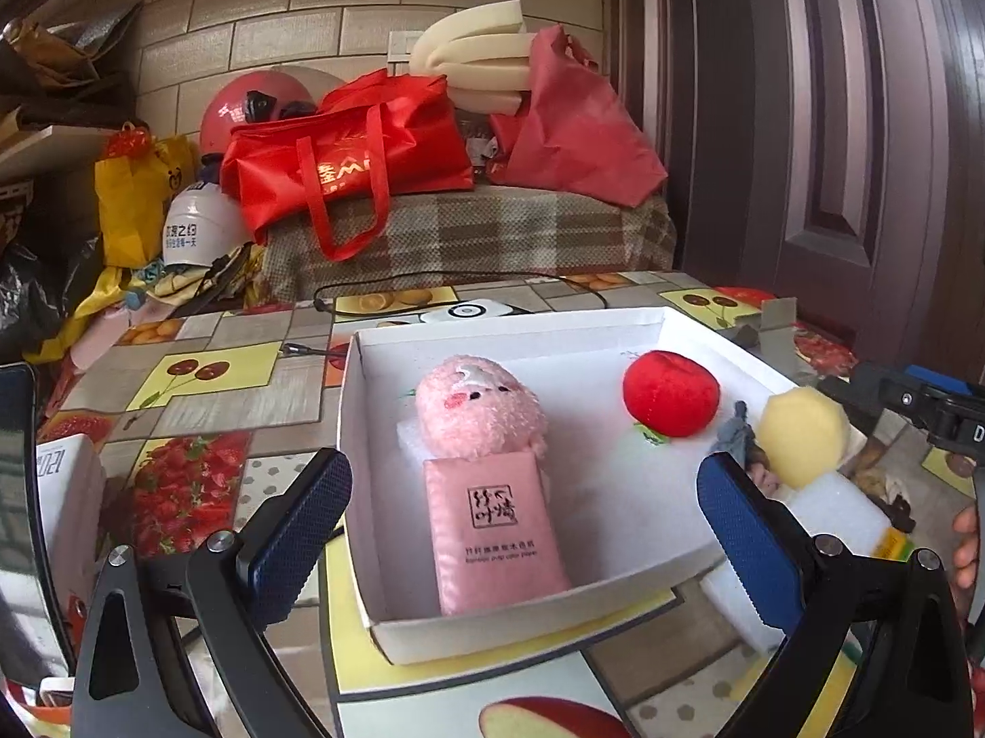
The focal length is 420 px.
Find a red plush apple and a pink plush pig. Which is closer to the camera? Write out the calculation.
Red plush apple: pixel (672, 392), depth: about 24.7 cm
Pink plush pig: pixel (477, 407), depth: about 18.9 cm
Compare the depths: 18.9 < 24.7
Closer to the camera: pink plush pig
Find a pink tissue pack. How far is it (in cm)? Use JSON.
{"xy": [492, 528], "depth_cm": 14.8}
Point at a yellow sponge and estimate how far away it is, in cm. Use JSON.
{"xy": [804, 433], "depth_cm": 20.5}
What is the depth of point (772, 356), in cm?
35.0
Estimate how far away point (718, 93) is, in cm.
65.7
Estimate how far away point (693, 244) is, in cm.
76.6
